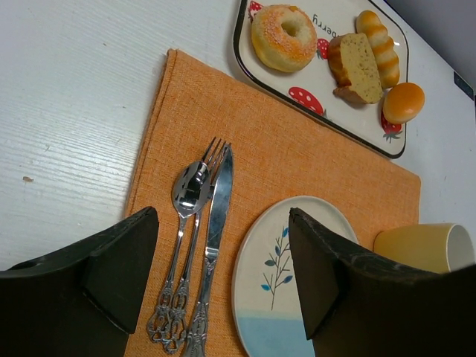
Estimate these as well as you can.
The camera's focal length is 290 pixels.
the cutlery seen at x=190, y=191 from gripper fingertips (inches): 4.9
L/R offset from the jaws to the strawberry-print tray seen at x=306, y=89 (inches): 4.2 right
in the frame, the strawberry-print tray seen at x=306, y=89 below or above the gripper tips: above
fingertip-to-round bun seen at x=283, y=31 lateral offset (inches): 2.5 right
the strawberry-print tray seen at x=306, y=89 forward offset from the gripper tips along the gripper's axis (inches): 10.8
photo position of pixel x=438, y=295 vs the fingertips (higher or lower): lower
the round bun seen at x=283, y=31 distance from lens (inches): 13.4
